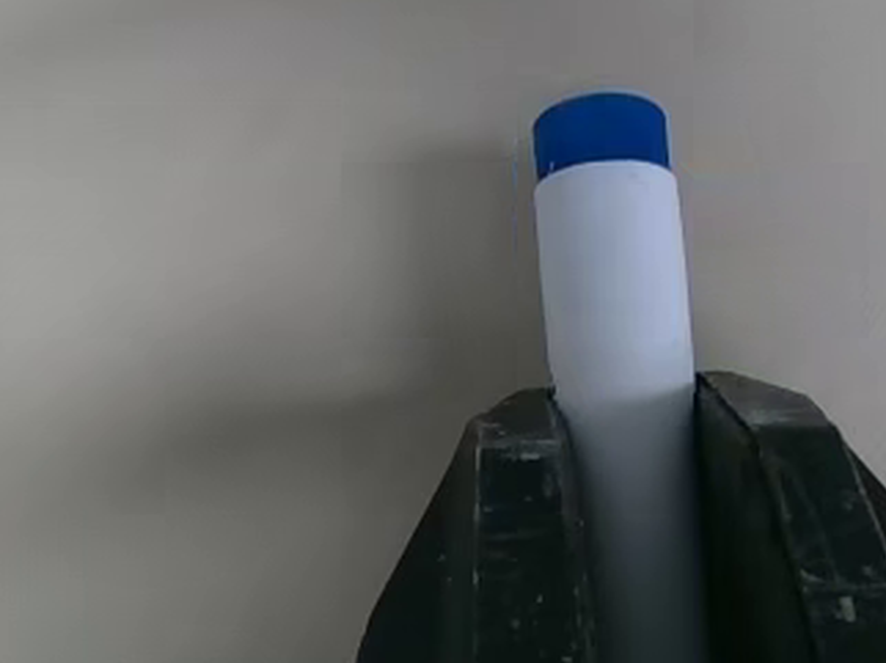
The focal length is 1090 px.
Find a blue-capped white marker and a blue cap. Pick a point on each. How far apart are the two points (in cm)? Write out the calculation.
Blue-capped white marker: pixel (606, 185), depth: about 9.6 cm
Blue cap: pixel (601, 127), depth: about 9.8 cm
Gap across the image: about 0.5 cm
Depth gap = 9.8 - 9.6 = 0.2 cm
Total distance = sqrt(gap across the image^2 + depth gap^2) = sqrt(0.5^2 + 0.2^2) = 0.5 cm
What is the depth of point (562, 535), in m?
0.071
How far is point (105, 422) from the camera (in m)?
0.108
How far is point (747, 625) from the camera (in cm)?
7.5
